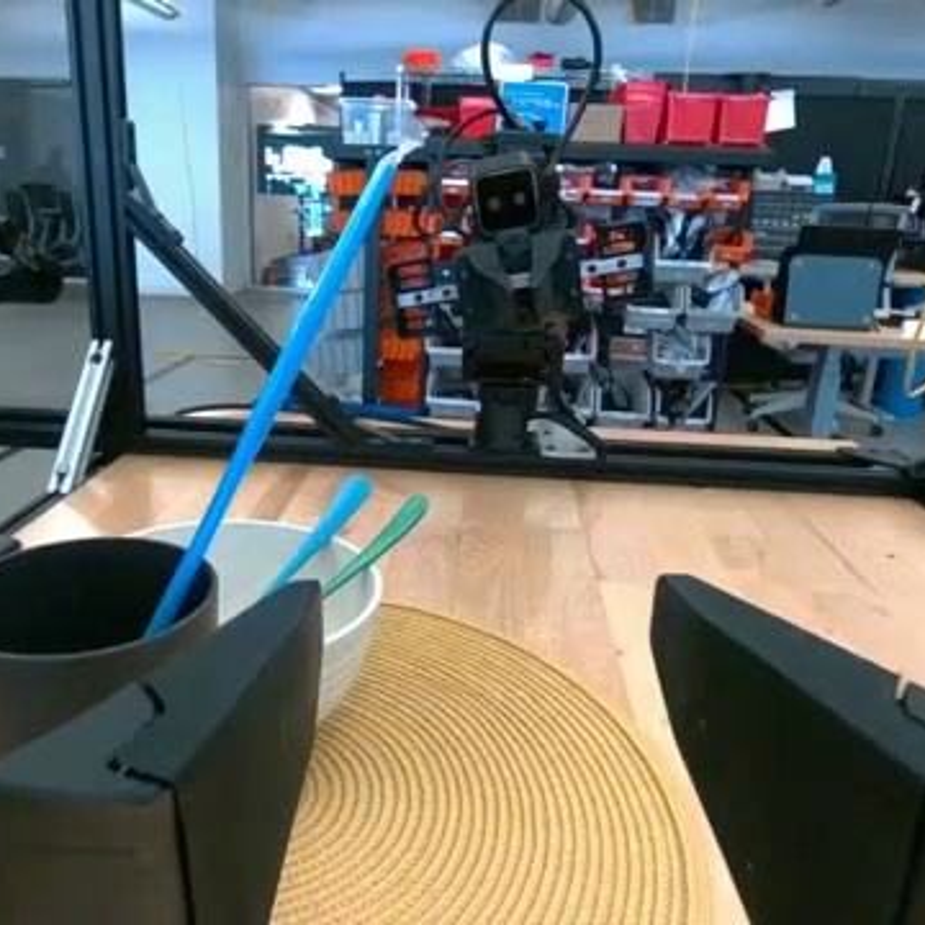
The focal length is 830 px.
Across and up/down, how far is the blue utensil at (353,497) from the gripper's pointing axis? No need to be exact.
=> Left 4cm, down 11cm
